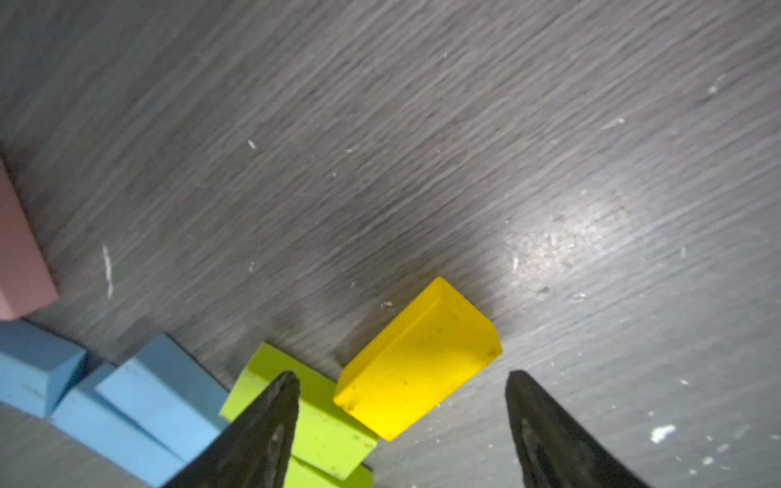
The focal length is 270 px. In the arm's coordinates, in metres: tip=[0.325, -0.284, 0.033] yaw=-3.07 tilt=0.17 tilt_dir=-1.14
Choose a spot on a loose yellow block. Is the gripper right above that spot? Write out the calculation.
Loose yellow block: at (419, 359)
Where the gripper would land: (397, 384)
Error right in the image ≈ 0.007 m
Error up in the image ≈ 0.011 m
Image right, in the arm's axes = (cos(yaw), sin(yaw)) = (cos(-3.07), sin(-3.07)) = (-0.997, -0.072)
Image up, in the arm's axes = (-sin(yaw), cos(yaw)) = (0.072, -0.997)
Move = error right × image right + error up × image up = 0.007 × (-0.997, -0.072) + 0.011 × (0.072, -0.997) = (-0.006, -0.011) m
Goal = tip + move = (0.325, -0.284) + (-0.006, -0.011) = (0.319, -0.295) m
Distance to move = √((-0.006)² + (-0.011)²) = 0.013 m
Lined up (within 0.02 m)? 0.013 < 0.02, so yes
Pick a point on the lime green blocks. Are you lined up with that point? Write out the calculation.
Lime green blocks: at (304, 405)
Where the gripper would land: (397, 384)
Error right in the image ≈ -0.036 m
Error up in the image ≈ -0.012 m
Image right, in the arm's axes = (cos(yaw), sin(yaw)) = (cos(-3.07), sin(-3.07)) = (-0.997, -0.072)
Image up, in the arm's axes = (-sin(yaw), cos(yaw)) = (0.072, -0.997)
Move = error right × image right + error up × image up = -0.036 × (-0.997, -0.072) + (-0.012) × (0.072, -0.997) = (0.035, 0.015) m
Goal = tip + move = (0.325, -0.284) + (0.035, 0.015) = (0.360, -0.269) m
Distance to move = √(0.035² + 0.015²) = 0.038 m
Lined up (within 0.02 m)? 0.038 ≥ 0.02, so no
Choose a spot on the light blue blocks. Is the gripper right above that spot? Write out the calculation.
Light blue blocks: at (156, 393)
Where the gripper would land: (397, 384)
Error right in the image ≈ -0.095 m
Error up in the image ≈ -0.010 m
Image right, in the arm's axes = (cos(yaw), sin(yaw)) = (cos(-3.07), sin(-3.07)) = (-0.997, -0.072)
Image up, in the arm's axes = (-sin(yaw), cos(yaw)) = (0.072, -0.997)
Move = error right × image right + error up × image up = -0.095 × (-0.997, -0.072) + (-0.010) × (0.072, -0.997) = (0.094, 0.017) m
Goal = tip + move = (0.325, -0.284) + (0.094, 0.017) = (0.419, -0.267) m
Distance to move = √(0.094² + 0.017²) = 0.096 m
Lined up (within 0.02 m)? 0.096 ≥ 0.02, so no
